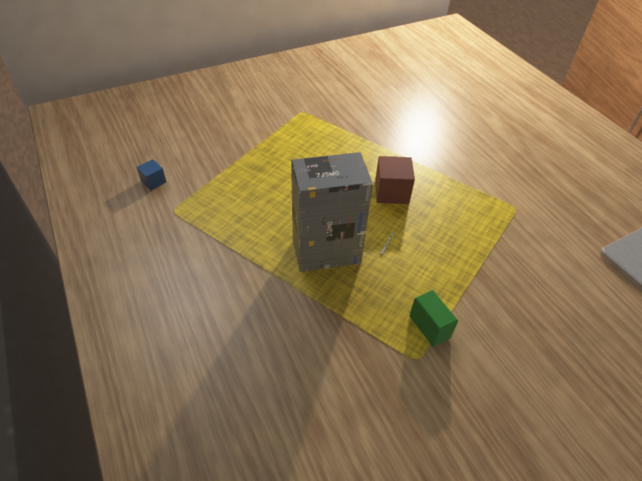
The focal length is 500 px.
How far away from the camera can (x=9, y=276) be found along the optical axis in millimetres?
802

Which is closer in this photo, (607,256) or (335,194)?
(335,194)

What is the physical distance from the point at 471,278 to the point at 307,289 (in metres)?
0.236

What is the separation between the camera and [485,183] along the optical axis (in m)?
0.855

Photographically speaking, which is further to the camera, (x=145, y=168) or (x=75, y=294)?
(x=145, y=168)

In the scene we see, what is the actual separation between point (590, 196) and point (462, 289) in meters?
0.322

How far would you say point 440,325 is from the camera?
0.612 meters

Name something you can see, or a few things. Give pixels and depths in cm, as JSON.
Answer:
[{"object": "box", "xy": [330, 210], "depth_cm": 63.2}, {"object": "block", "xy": [432, 317], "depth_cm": 61.9}, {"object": "cube", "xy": [394, 179], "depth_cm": 77.6}]

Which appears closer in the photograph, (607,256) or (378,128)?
(607,256)

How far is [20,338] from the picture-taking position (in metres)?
0.748

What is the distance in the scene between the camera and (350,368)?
0.621 metres

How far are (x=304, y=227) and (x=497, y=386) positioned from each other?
0.309 meters

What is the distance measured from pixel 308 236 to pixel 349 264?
9.4 cm

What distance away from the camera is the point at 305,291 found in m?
0.695

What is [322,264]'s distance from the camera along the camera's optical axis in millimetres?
713

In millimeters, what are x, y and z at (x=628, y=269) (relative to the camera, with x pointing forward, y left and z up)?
(724, -445, -42)

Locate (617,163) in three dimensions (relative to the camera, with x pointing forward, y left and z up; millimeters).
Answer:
(901, -533, 138)

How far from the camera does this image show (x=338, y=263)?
2.356 feet
